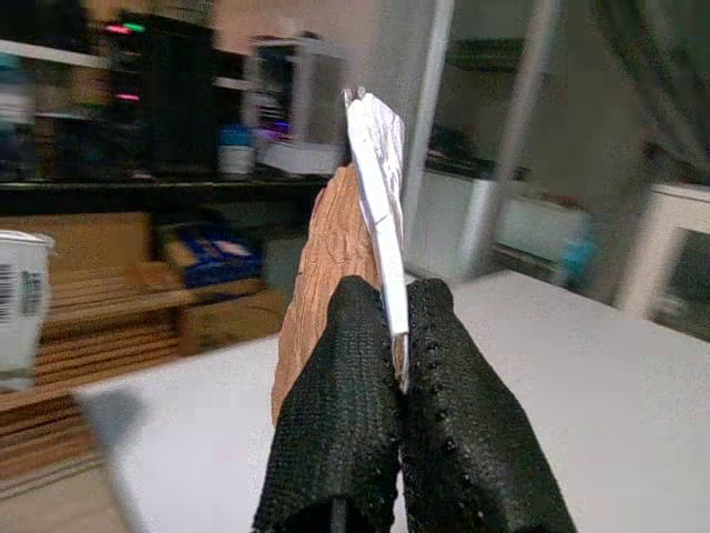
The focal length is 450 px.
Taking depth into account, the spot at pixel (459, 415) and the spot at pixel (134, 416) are 367 millimetres apart.
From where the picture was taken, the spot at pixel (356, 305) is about 78 millimetres away.
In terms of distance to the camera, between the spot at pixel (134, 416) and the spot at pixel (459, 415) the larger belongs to the spot at pixel (134, 416).
